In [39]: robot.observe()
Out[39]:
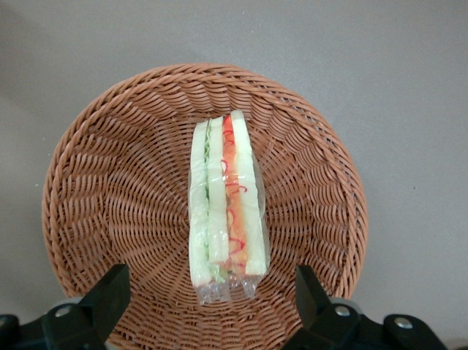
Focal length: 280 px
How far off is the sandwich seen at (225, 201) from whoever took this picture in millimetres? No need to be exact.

198 millimeters

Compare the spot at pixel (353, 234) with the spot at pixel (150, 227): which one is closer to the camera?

the spot at pixel (353, 234)

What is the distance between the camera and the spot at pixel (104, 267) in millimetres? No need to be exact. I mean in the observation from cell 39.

296 millimeters

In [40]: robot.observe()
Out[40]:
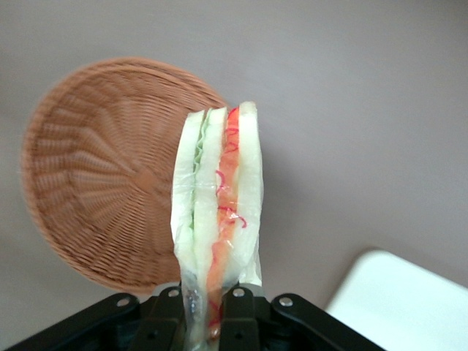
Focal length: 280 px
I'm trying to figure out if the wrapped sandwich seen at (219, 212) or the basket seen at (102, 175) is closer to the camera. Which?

the wrapped sandwich

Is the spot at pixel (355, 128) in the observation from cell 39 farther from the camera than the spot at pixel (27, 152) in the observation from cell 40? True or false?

false

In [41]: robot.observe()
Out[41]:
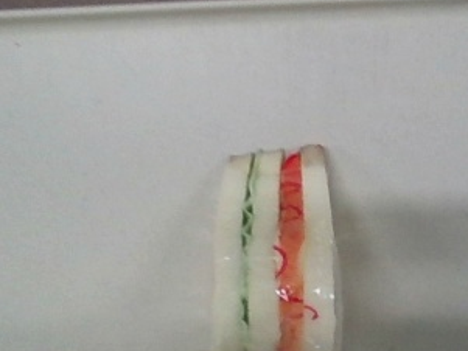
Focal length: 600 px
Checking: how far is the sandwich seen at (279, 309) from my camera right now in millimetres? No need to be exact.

239 millimeters

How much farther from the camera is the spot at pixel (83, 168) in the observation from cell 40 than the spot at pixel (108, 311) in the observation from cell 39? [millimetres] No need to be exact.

261 millimeters

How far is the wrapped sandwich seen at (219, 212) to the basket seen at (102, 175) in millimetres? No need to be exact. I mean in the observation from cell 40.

294 millimeters

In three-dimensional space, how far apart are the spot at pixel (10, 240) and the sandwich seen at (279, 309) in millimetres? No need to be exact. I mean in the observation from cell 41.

152 millimeters

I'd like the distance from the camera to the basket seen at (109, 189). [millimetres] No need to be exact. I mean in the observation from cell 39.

298 millimeters

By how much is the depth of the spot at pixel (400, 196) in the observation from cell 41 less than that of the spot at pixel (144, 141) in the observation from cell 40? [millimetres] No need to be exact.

85 millimeters

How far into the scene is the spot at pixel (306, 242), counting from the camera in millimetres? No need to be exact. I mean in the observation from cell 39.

291 millimeters

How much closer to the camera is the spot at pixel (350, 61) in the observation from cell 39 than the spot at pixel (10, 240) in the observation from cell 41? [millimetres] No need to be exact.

47 millimeters

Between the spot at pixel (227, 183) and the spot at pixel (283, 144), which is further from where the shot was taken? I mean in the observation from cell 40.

the spot at pixel (283, 144)

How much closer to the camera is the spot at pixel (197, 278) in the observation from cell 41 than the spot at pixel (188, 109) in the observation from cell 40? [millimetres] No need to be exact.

51 millimeters

